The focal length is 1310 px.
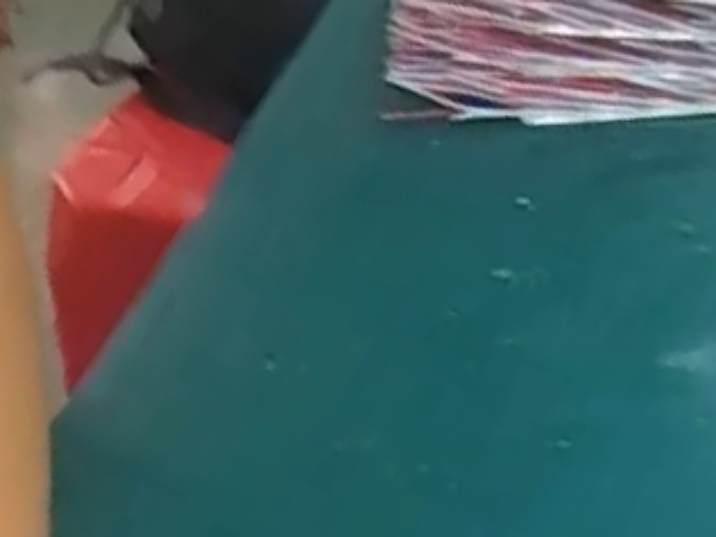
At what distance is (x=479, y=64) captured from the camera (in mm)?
416

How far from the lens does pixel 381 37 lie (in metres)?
0.428

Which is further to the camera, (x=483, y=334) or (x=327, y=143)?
(x=327, y=143)

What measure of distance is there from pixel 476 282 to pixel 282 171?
0.075 metres

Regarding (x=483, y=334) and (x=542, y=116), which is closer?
(x=483, y=334)

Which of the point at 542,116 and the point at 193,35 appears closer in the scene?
the point at 542,116

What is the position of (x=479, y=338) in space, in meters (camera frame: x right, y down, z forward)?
(0.030, 0.018, 0.325)

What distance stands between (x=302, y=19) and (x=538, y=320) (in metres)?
0.543

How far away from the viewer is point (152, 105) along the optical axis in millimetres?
939

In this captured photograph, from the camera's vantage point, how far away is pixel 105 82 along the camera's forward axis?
38.00 inches

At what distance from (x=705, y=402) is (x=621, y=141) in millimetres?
131

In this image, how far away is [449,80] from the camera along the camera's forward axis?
1.372ft

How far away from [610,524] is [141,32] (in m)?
0.774

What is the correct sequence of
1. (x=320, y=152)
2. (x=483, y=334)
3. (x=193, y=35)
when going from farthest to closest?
(x=193, y=35) → (x=320, y=152) → (x=483, y=334)

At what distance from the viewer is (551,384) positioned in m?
0.306

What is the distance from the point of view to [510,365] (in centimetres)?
31.5

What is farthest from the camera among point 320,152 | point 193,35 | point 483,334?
point 193,35

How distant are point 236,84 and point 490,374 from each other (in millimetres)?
605

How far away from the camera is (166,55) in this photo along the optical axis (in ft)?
3.112

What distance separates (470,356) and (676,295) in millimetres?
56

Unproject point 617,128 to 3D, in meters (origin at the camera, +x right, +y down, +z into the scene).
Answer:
(0.080, -0.043, 0.405)

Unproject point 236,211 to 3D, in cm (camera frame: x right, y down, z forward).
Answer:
(-3.4, -1.5, 37.5)

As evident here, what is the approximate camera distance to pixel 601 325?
32.2 centimetres
